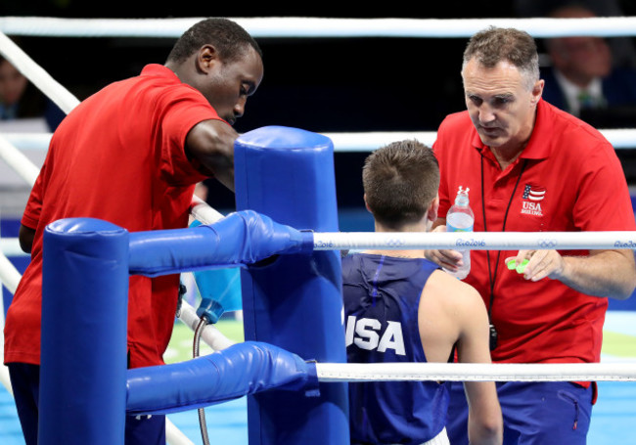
nearer of the red polo shirt located at (119, 191) and the water bottle located at (461, 224) ... the red polo shirt
direct distance the spot at (258, 272)–the water bottle located at (461, 224) ... 0.97 m
depth to the spot at (258, 272) ... 2.72 m
which farther the spot at (108, 336) vs the spot at (441, 351) ... the spot at (441, 351)
the spot at (96, 177) camera range ... 3.03 m
